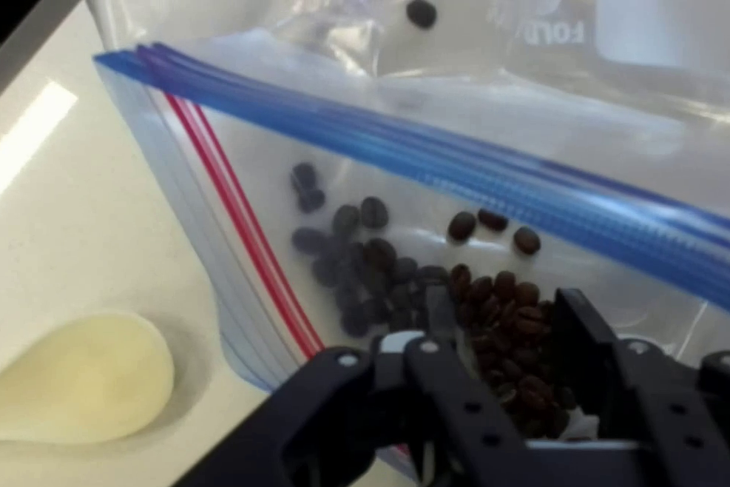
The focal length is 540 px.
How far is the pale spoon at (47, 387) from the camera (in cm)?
15.1
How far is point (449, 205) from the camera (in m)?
0.186
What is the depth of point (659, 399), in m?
0.100
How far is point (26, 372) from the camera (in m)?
0.153
